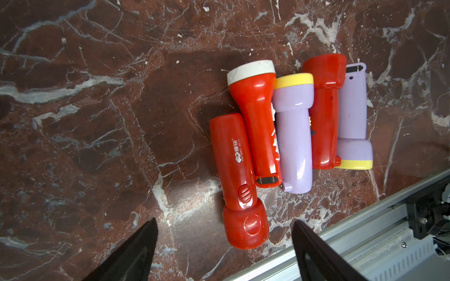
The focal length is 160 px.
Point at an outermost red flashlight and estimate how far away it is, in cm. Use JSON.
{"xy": [234, 161], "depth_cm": 14.7}
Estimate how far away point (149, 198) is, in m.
0.163
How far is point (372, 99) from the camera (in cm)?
24.4
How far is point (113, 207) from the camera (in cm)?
15.5
